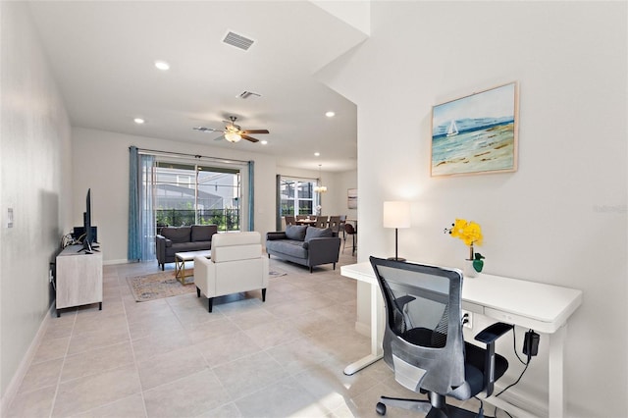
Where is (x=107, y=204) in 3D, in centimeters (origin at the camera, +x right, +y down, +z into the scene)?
(-456, -10, 611)

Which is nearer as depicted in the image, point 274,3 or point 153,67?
point 274,3

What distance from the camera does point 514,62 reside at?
72.7 inches

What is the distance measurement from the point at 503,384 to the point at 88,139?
25.6 ft

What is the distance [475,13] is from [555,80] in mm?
818

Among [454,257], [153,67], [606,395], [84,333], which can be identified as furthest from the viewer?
[153,67]

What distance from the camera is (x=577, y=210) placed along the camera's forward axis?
1.60 m

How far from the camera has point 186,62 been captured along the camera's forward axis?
10.5 feet

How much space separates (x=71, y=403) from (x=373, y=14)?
400 cm

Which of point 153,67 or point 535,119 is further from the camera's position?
point 153,67

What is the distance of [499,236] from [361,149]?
1.54 m

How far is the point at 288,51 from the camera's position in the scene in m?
2.96

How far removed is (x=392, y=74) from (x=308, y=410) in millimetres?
2813

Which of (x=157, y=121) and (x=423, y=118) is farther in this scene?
(x=157, y=121)

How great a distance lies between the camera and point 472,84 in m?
2.08

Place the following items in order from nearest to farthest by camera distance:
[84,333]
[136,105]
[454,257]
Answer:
1. [454,257]
2. [84,333]
3. [136,105]

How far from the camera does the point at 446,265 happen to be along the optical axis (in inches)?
88.3

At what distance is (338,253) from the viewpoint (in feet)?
18.9

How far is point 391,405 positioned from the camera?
1.72 meters

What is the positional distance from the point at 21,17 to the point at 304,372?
11.5 ft

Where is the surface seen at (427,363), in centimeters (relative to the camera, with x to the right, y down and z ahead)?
(55, 75, 134)

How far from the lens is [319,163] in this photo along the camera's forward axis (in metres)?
10.0

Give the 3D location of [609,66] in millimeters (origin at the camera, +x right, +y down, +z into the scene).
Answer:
(1605, -774, 1501)
